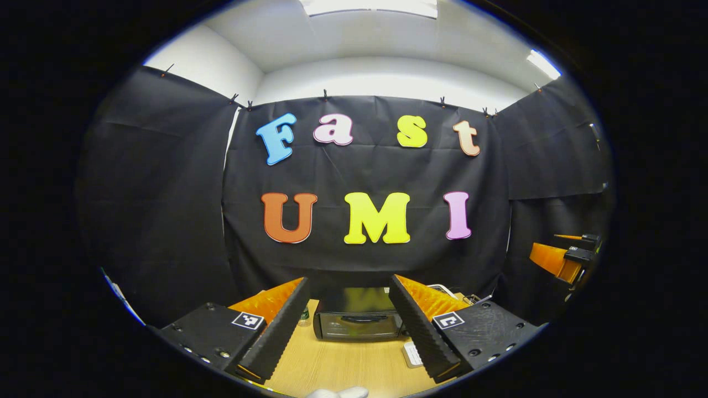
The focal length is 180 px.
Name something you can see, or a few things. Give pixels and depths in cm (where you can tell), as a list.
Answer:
- black oven (358, 319): 38.5 cm
- small white tray (412, 355)
- wooden counter (343, 364)

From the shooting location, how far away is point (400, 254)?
79.6cm

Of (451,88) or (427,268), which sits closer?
(427,268)

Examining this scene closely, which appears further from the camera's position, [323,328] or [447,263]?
[447,263]

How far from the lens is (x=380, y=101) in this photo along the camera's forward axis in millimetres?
887

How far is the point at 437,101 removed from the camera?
91.9cm

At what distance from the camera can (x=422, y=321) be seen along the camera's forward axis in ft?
0.224

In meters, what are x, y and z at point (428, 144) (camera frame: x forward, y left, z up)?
(0.877, -0.433, 0.374)

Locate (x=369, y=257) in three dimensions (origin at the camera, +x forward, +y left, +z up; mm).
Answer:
(801, -82, -292)

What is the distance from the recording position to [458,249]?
0.791 meters

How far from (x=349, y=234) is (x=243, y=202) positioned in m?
0.589

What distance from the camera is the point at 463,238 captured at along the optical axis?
0.796 meters

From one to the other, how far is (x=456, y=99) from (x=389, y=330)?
5.088ft

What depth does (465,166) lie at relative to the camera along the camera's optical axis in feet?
2.725

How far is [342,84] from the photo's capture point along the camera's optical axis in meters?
0.937

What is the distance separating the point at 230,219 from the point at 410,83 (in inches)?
59.39

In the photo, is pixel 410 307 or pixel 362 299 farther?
pixel 362 299

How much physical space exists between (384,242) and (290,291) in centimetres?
74.8
